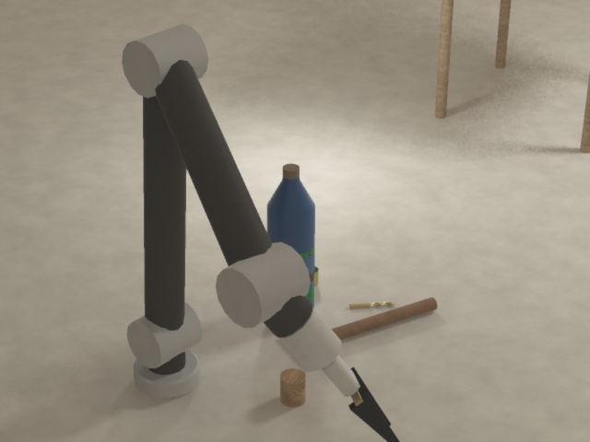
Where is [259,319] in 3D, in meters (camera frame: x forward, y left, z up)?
(1.697, 0.047, -0.131)

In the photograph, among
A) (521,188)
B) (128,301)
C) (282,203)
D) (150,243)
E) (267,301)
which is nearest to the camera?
(267,301)

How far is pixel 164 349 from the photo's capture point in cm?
214.1

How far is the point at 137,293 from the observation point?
2.487 metres

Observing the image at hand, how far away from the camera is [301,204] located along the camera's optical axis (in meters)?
2.278

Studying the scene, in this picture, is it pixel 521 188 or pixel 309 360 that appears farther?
pixel 521 188

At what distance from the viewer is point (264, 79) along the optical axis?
11.197 ft

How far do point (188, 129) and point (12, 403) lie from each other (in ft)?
2.152

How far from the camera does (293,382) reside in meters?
2.151

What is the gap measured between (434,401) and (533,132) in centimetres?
113.1

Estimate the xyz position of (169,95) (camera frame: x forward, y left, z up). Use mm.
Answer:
(1859, 183, 183)

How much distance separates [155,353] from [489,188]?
1.031m

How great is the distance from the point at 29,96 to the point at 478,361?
5.094 ft

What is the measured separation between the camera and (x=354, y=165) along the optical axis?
9.749 ft

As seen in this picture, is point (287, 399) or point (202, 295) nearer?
point (287, 399)

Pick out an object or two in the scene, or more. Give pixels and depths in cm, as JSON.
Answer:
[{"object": "cylinder", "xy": [292, 388], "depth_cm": 215.4}]

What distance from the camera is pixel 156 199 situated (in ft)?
6.609

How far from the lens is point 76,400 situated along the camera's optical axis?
7.186 feet
